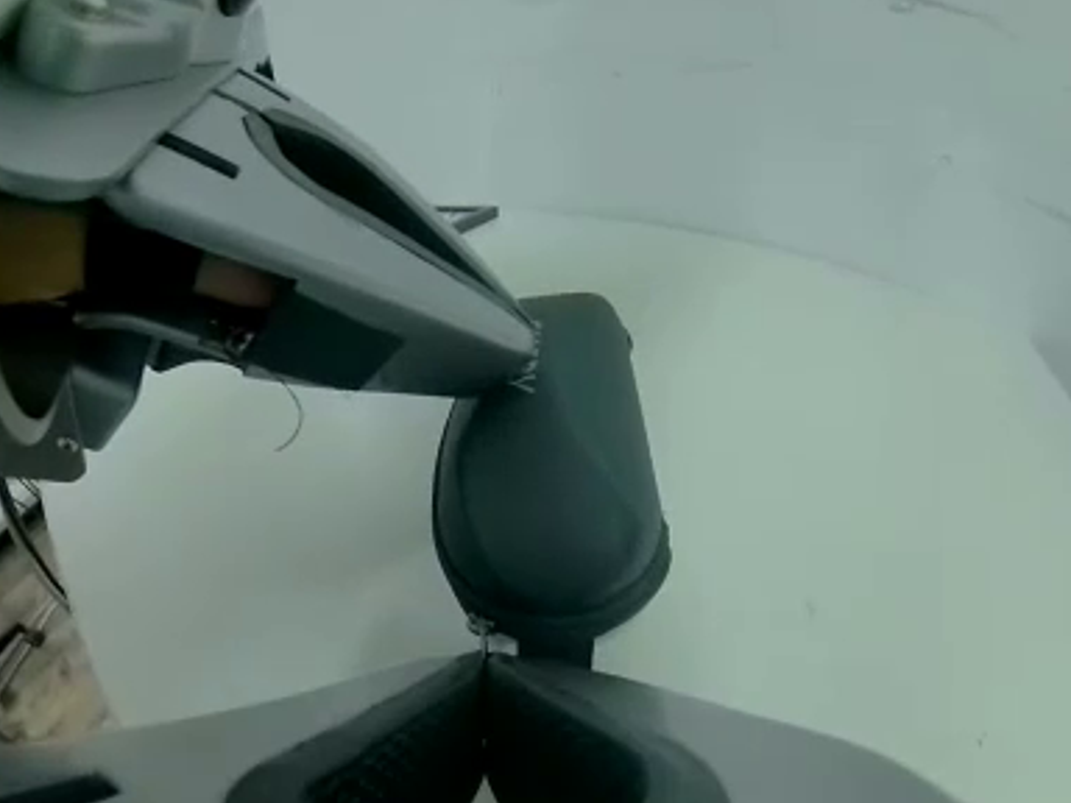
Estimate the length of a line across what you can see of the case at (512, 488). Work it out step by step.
Actual size ~ 6.3 cm
Endpoints: (432, 505), (651, 461)
Size in pixels = sqrt((651 - 432)**2 + (505 - 461)**2) = 223 px
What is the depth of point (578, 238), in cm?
41.3
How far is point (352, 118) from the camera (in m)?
0.580
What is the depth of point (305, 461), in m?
0.202
